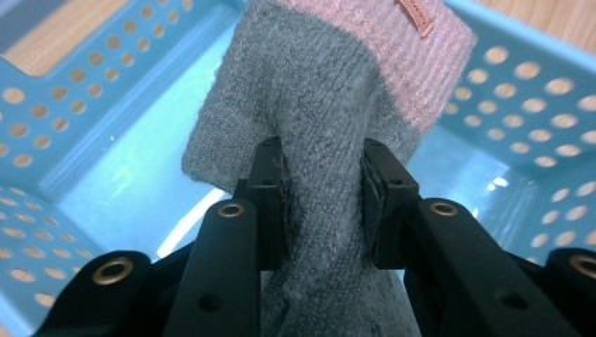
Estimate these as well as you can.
- the light blue perforated basket @ (85,141) z distance from camera (centimeters): 21
- pixel (152,44) depth (centimeters): 22
- distance camera to pixel (349,257) (centimeters): 9
- pixel (55,242) depth value (centimeters): 16
- camera depth of the pink cuff @ (418,68) (centimeters): 11
